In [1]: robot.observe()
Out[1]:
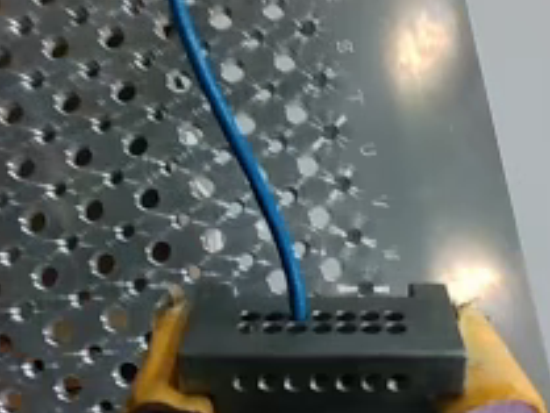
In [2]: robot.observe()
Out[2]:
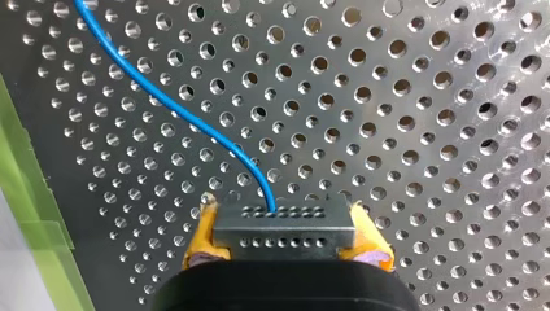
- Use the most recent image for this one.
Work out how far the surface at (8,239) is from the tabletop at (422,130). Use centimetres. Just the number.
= 32.2
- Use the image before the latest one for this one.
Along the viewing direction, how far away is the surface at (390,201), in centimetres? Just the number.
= 29.2
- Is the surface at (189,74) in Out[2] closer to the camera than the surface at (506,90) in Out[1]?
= yes
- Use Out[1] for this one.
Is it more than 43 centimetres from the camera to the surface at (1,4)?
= no
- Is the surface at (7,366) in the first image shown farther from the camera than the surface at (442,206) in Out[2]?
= yes
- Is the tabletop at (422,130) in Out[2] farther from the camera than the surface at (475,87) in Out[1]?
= no
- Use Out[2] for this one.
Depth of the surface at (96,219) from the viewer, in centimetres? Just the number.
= 28.4
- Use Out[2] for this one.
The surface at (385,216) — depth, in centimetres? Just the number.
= 23.9
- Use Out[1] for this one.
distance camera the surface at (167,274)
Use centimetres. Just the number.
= 28.5
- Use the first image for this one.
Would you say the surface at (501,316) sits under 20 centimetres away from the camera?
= no
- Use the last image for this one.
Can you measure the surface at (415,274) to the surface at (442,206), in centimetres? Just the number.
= 5.1
